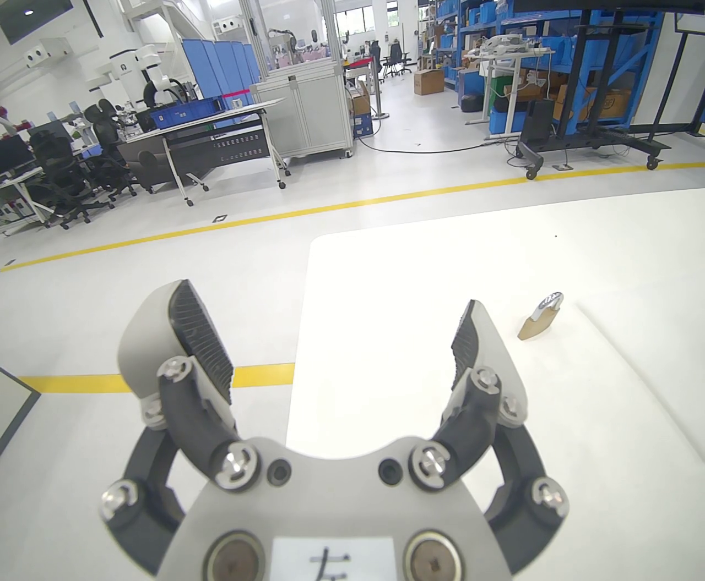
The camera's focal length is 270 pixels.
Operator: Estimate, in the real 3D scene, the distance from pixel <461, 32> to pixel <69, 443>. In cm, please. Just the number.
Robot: 607.0
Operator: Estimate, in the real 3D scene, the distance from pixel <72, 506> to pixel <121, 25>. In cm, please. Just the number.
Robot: 743.5
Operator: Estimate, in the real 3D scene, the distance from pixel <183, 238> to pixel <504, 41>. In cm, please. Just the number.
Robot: 330.1
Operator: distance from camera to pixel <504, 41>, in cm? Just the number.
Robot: 210.7
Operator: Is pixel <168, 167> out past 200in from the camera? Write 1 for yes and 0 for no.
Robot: 0
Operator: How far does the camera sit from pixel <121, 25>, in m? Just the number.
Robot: 4.275
